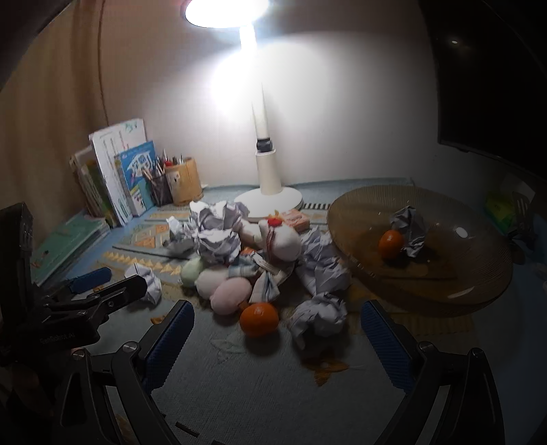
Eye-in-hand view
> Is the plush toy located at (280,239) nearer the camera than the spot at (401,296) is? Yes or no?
no
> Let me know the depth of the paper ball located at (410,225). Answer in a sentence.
In camera coordinates, the paper ball located at (410,225) has a depth of 26.2 centimeters.
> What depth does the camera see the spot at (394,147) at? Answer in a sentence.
The spot at (394,147) appears at a camera distance of 39.6 centimeters.
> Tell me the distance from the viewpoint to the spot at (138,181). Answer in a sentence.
The spot at (138,181) appears at a camera distance of 53.6 centimeters.
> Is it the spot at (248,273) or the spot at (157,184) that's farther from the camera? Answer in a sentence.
Checking the spot at (248,273) against the spot at (157,184), the farther from the camera turns out to be the spot at (157,184).
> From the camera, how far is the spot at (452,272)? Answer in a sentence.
The distance from the camera to the spot at (452,272) is 22.6 centimeters.
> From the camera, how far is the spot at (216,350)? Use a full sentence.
The distance between the camera and the spot at (216,350) comes out to 19.8 centimeters.
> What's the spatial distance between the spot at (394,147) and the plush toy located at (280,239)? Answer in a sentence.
The distance of the spot at (394,147) from the plush toy located at (280,239) is about 38.1 centimeters.
